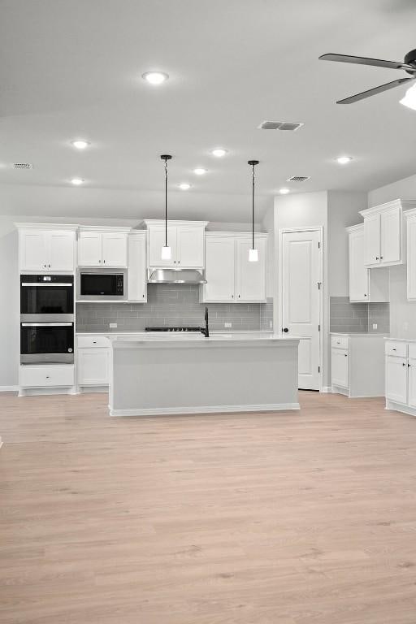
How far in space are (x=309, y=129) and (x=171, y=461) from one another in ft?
11.1

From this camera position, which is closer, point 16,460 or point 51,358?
point 16,460

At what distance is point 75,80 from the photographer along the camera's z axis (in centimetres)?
456

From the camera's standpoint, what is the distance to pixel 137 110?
5.24 meters

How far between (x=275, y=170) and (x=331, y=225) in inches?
64.9

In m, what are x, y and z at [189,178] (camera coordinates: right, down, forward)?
(-0.24, -1.77, 8.03)

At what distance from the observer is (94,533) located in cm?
327

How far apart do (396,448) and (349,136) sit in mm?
3068

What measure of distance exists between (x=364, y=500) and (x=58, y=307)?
578 cm

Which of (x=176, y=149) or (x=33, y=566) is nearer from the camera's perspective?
(x=33, y=566)

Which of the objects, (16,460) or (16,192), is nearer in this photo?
(16,460)

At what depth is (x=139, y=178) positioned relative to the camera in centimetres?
796

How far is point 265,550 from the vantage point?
303 centimetres

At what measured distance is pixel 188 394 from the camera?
6953mm

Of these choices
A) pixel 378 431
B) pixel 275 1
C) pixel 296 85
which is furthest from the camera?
pixel 378 431

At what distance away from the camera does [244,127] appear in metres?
5.77

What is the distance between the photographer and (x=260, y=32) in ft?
12.4

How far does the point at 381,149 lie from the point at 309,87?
2.11 metres

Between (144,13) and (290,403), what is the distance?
4.84 metres

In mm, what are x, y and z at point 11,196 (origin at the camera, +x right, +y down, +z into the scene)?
(-2785, -1643, 8602)

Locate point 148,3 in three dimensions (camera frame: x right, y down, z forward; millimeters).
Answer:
(-339, -1750, 3439)

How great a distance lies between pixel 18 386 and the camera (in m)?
8.97

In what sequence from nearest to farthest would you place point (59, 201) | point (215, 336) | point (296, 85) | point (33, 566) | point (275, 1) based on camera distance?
point (33, 566), point (275, 1), point (296, 85), point (215, 336), point (59, 201)
